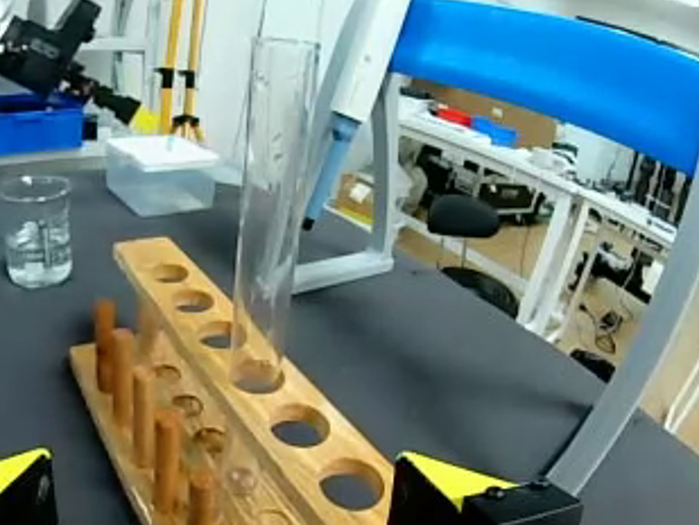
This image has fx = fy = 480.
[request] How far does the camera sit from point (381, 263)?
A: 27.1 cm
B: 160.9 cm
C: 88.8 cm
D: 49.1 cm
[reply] D
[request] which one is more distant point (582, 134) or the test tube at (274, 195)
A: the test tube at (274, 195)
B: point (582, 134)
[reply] B
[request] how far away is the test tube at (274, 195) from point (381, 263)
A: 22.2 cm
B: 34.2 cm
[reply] B
